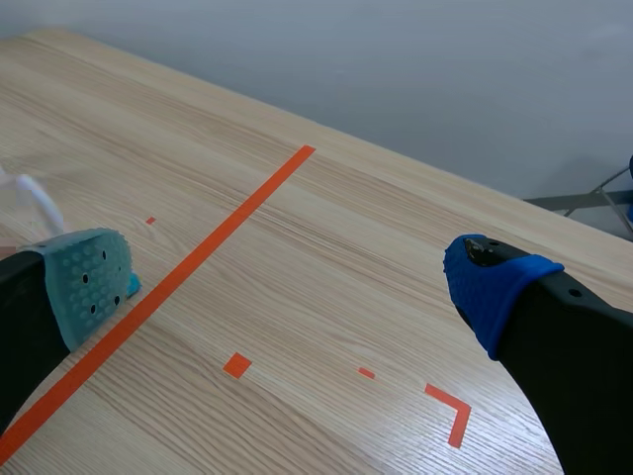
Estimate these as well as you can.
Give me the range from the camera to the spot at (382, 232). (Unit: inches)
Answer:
19.0 in
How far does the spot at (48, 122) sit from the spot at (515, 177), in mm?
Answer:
1337 mm
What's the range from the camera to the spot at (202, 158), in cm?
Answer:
54.4 cm
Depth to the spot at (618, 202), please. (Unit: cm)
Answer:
145.7 cm
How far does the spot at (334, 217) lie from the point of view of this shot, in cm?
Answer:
49.2 cm
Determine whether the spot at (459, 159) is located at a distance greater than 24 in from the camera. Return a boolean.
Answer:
true
